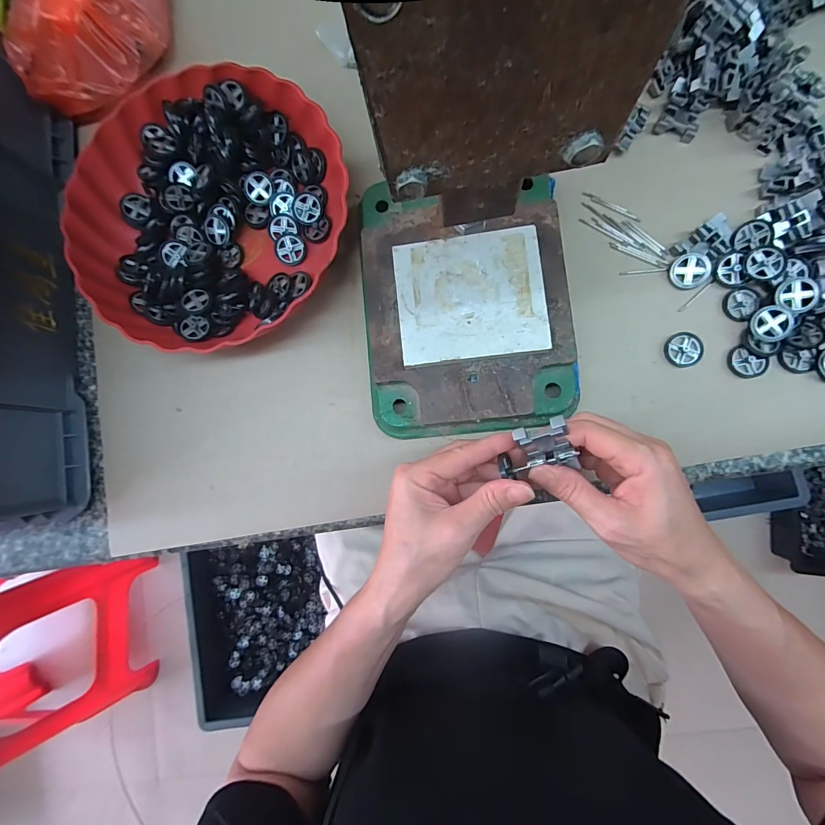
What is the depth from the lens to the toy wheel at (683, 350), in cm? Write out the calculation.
Edges: (663, 350), (704, 350)
Real span across the line of sight ≈ 3.3 cm
Span in pixels = 704 - 663 = 41 px
Focal length ≈ 380 px
Depth = focal length · real span / span in pixels = 380 · 3.3 / 41 = 30.6 cm
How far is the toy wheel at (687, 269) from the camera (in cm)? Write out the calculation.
Edges: (667, 271), (712, 271)
Real span across the line of sight ≈ 3.6 cm
Span in pixels = 712 - 667 = 45 px
Depth = focal length · real span / span in pixels = 380 · 3.6 / 45 = 30.4 cm
